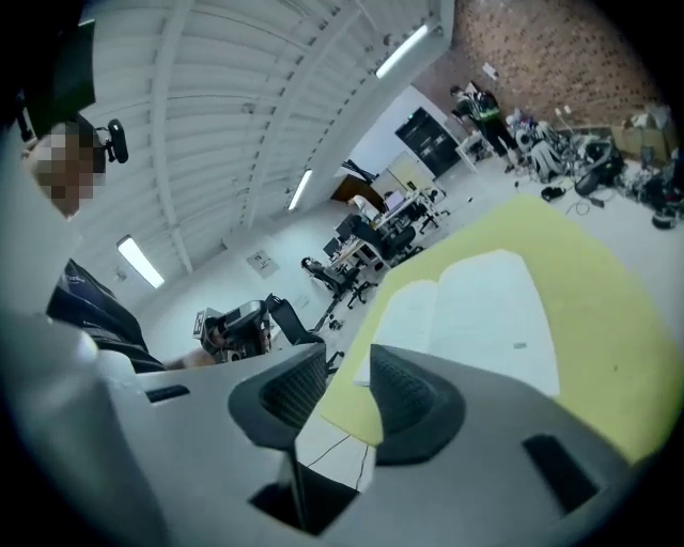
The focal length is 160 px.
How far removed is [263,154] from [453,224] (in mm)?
3095

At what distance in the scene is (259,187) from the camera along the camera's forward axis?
2539mm

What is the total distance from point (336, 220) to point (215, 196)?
12.164 ft

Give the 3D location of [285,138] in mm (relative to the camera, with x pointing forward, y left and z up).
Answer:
(2223, 999, 2263)

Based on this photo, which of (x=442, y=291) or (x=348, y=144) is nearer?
(x=442, y=291)

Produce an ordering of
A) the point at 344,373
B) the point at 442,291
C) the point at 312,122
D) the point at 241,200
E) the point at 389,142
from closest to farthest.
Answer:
1. the point at 442,291
2. the point at 344,373
3. the point at 312,122
4. the point at 241,200
5. the point at 389,142

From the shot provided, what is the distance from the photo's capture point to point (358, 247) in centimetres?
286.8

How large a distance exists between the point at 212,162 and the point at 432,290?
2.692 metres

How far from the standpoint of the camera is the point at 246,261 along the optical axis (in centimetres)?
323.8

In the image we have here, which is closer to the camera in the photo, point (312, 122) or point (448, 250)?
point (448, 250)

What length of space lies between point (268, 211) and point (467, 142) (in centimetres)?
508.6

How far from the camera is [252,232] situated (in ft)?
11.736

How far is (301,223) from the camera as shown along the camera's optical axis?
177.52 inches

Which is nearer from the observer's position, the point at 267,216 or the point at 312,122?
the point at 312,122

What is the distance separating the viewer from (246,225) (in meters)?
3.397

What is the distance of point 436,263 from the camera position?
1.526 ft

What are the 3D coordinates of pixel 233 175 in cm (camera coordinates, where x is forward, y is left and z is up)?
(204.5, 174.4, 150.3)

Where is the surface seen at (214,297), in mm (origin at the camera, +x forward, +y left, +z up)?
(2629, 2514, -506)

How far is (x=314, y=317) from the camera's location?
366.2 cm

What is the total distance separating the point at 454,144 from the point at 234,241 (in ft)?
28.566

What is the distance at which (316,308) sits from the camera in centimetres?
378.6

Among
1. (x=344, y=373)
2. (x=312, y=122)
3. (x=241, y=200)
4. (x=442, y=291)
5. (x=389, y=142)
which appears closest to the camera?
(x=442, y=291)

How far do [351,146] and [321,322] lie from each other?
4355mm
